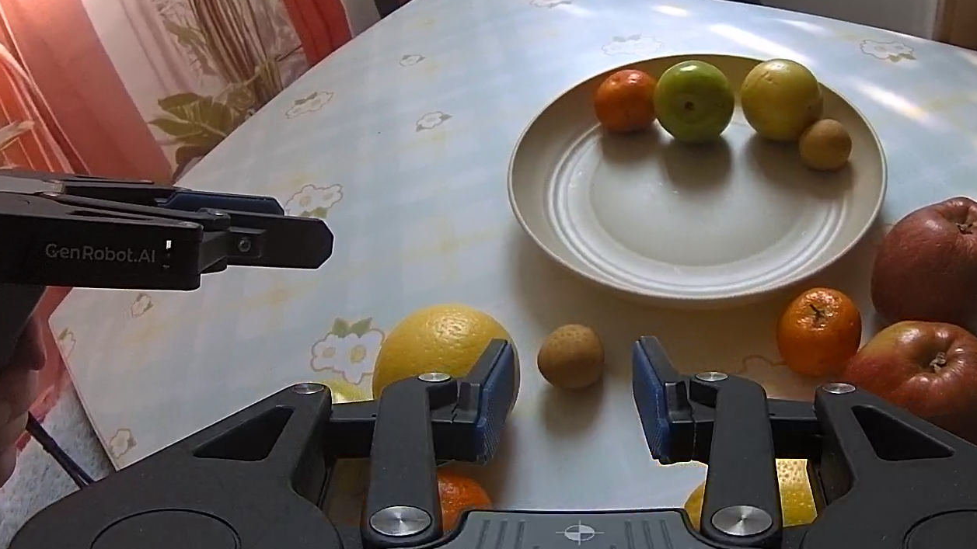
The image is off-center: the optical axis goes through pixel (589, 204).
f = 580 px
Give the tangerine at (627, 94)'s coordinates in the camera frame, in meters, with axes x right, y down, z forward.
0.031, -0.070, 0.332

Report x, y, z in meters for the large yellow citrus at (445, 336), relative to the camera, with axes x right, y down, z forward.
-0.046, 0.043, 0.203

